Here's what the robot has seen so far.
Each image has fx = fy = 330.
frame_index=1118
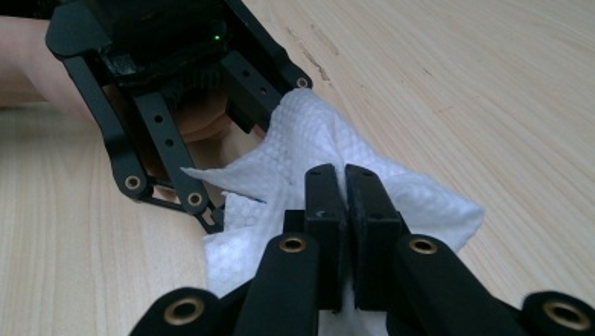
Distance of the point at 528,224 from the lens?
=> 7.3 in
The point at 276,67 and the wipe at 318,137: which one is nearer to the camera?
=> the wipe at 318,137
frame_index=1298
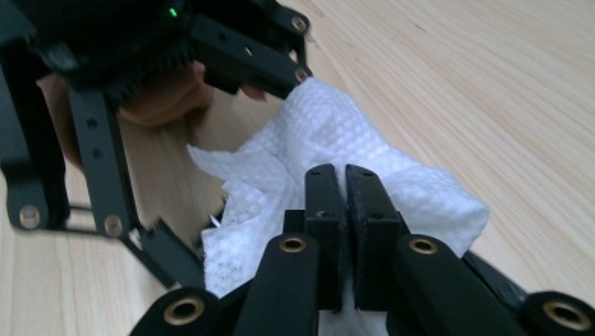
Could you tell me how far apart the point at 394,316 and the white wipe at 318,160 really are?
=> 1.9 in
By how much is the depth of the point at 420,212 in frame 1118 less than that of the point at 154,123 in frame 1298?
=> 2.9 in
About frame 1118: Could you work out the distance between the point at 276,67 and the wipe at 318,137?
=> 2.0 in
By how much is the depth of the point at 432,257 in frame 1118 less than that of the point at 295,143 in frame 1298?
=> 1.8 in
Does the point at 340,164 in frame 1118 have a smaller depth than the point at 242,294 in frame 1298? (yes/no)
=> no
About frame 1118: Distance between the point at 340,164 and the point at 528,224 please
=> 5.8 in
